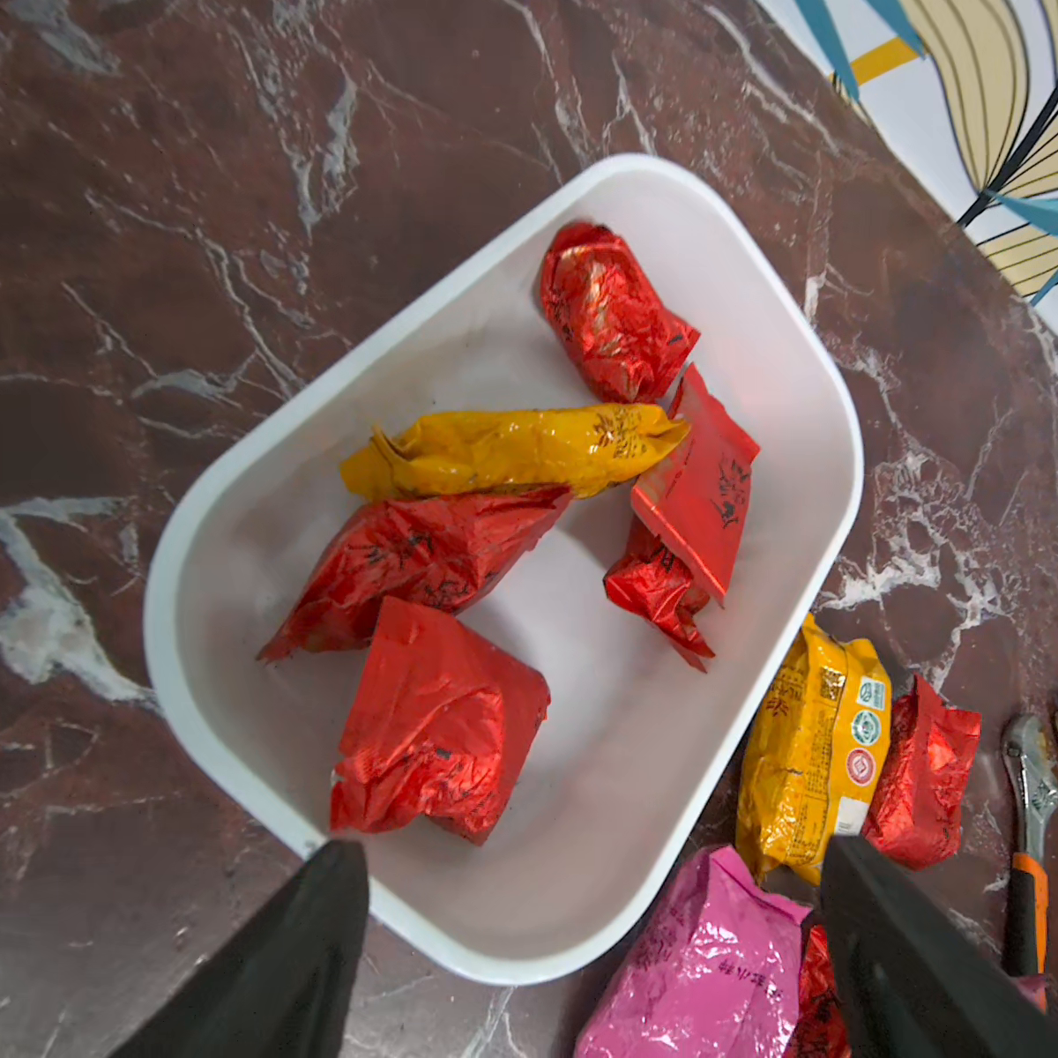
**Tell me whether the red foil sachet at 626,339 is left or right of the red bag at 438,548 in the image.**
right

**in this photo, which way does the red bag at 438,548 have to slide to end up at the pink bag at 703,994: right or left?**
right

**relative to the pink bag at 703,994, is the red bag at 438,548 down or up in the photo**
up

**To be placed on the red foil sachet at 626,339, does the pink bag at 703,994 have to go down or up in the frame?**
up

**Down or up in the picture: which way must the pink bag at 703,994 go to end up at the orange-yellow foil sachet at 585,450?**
up

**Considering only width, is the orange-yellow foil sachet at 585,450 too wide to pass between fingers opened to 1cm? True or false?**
True.

